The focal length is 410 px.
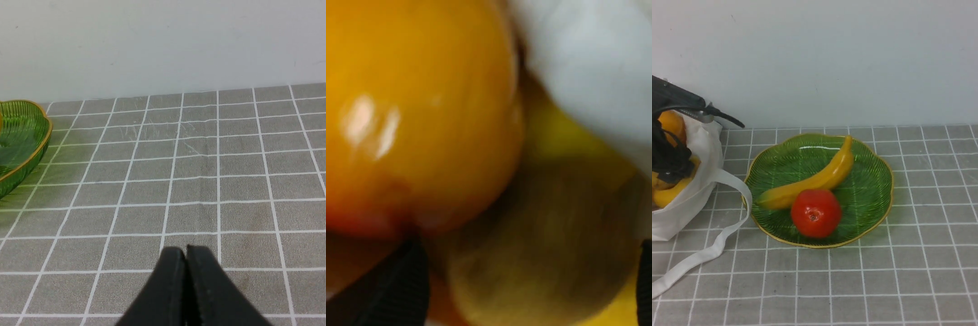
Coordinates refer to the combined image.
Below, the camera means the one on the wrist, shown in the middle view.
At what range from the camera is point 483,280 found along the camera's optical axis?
0.397 feet

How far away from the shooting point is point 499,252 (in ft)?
0.399

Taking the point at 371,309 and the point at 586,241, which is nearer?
the point at 371,309

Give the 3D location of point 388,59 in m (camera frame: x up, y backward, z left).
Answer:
(0.021, -0.087, 0.021)

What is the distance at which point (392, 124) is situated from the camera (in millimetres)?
89

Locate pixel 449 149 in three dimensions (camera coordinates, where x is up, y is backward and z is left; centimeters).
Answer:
(0.3, -9.3, 0.9)

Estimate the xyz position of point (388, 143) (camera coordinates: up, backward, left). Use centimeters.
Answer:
(0.4, -9.0, 2.1)

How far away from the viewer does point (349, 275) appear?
107 millimetres

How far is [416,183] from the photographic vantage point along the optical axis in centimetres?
9.4

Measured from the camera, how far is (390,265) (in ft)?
0.325

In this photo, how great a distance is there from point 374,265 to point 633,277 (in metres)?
0.077

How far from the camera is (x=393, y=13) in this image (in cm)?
8.7

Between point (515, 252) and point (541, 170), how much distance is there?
0.085 feet

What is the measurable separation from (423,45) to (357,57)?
0.014 metres

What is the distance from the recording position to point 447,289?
124 mm

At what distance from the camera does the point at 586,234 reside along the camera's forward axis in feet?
0.399

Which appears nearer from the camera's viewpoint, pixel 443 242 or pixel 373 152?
pixel 373 152

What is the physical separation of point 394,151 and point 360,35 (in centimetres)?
2.4

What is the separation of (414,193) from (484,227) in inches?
1.33

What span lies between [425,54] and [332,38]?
1.9 centimetres

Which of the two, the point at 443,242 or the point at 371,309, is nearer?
the point at 371,309
